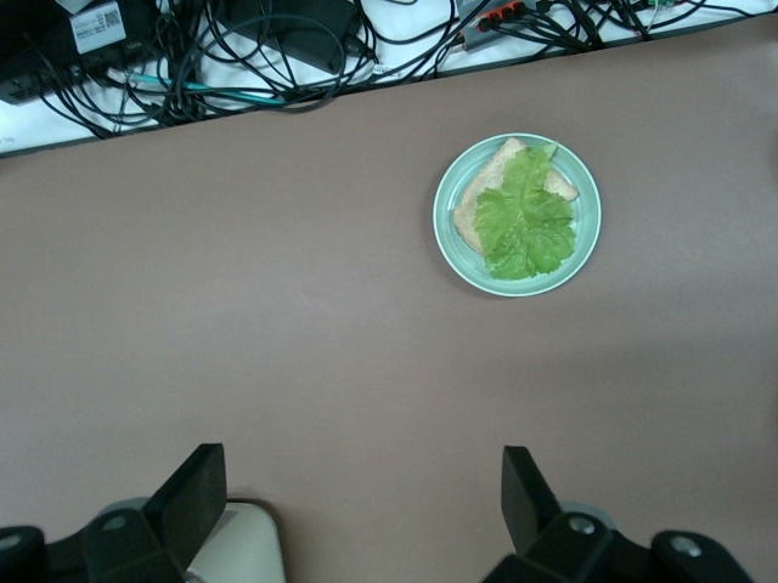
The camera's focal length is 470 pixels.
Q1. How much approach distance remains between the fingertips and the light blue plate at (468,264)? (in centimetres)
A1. Something like 42.9 centimetres.

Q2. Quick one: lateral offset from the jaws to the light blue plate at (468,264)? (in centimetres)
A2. 10.4 centimetres to the right.

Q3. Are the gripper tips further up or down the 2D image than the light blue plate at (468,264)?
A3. In the 2D image, the gripper tips appear further down.

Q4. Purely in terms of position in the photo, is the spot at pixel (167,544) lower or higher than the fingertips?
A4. The spot at pixel (167,544) is lower in the photo.

